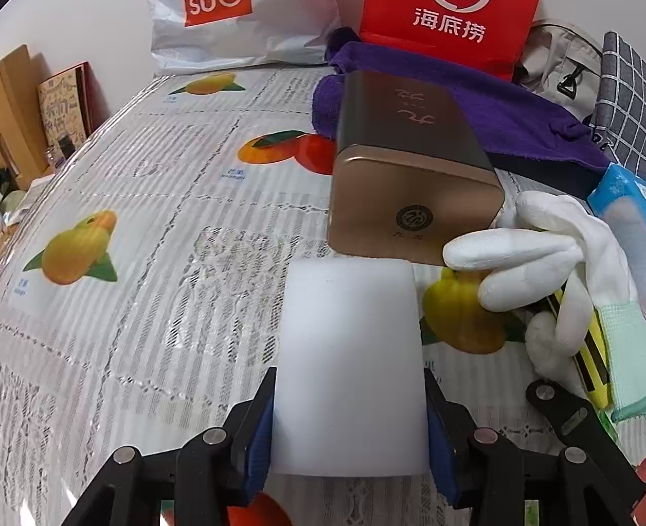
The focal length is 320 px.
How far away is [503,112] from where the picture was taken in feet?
1.096

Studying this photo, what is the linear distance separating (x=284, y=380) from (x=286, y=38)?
37.6 cm

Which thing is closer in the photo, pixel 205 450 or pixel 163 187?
pixel 205 450

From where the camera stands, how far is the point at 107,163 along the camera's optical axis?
0.723 feet

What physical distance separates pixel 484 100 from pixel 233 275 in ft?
1.284

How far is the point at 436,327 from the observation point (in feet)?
0.484

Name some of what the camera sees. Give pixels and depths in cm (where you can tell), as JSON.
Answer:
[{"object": "fruit-print tablecloth", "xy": [122, 298], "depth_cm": 14.6}, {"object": "gold tin box", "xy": [405, 179], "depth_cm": 13.0}, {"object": "white foam sponge block", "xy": [348, 359], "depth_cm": 9.6}, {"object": "mint green cuff", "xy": [641, 359]}, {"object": "yellow utility knife", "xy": [593, 354], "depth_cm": 10.7}]

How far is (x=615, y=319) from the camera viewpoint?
0.104 metres

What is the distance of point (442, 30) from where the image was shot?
316mm

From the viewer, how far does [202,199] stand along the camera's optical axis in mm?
193

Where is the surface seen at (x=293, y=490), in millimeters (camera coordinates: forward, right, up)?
(100, -13, -87)

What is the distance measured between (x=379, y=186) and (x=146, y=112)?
0.949 feet

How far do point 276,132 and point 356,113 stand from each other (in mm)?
113

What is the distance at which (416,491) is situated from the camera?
10.0 cm

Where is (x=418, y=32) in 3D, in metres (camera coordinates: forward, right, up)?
(0.329, 0.118, 0.314)

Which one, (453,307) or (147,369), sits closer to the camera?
(147,369)

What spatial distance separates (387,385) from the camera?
3.59 inches

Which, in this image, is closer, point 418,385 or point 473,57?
point 418,385
